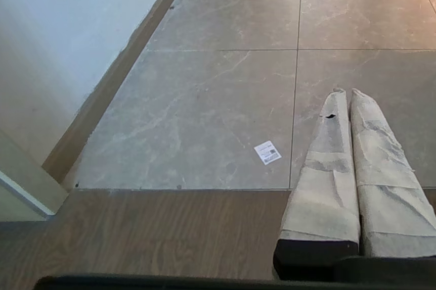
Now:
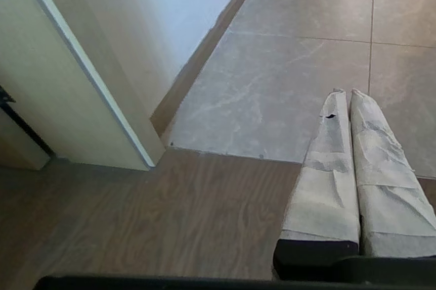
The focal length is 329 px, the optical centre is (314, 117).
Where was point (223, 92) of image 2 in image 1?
[138, 119]
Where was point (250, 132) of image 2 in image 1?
[167, 161]
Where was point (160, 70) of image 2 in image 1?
[53, 104]
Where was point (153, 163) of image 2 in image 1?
[52, 211]
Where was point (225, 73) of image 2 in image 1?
[141, 97]
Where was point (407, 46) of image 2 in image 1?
[335, 50]
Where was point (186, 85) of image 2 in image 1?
[95, 116]
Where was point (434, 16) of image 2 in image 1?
[362, 17]
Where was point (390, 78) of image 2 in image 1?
[317, 86]
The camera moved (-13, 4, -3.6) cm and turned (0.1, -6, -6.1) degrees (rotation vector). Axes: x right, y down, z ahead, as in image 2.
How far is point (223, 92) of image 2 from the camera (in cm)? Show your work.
Match in image 1: (138, 119)
Lens distortion: small
With the camera's turn undone = (138, 119) rotated by (-0.1, 6, 6.1) degrees = (181, 103)
Parallax in x = 181 - 223 = -42 px
Pixels from centre = 181 - 314 = -133 px
Depth = (focal length × move right - pixels from centre × move ahead) / parallax = (329 × (-13) - (-133) × (-3.6)) / (-42) = (-4277 - 478.8) / (-42) = -4755.8 / (-42) = 113.2 cm
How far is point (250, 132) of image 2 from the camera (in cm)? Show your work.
Match in image 1: (167, 161)
Lens distortion: small
With the camera's turn undone = (167, 161) rotated by (-0.1, 6, 6.1) degrees = (203, 146)
Parallax in x = 203 - 250 = -47 px
Pixels from centre = 203 - 314 = -111 px
Depth = (focal length × move right - pixels from centre × move ahead) / parallax = (329 × (-13) - (-111) × (-3.6)) / (-47) = (-4277 - 399.6) / (-47) = -4676.6 / (-47) = 99.5 cm
